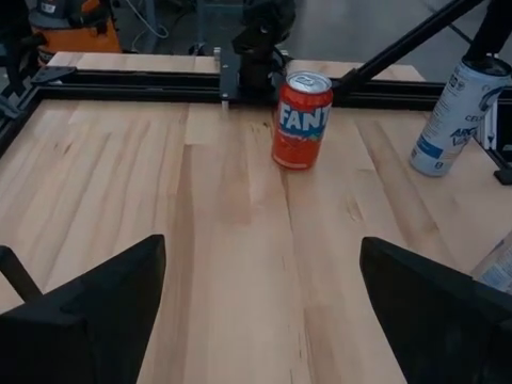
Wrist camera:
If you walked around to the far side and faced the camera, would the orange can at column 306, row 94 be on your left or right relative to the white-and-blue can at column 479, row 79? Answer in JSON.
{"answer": "right"}
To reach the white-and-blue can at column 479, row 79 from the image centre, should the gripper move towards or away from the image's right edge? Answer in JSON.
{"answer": "towards"}
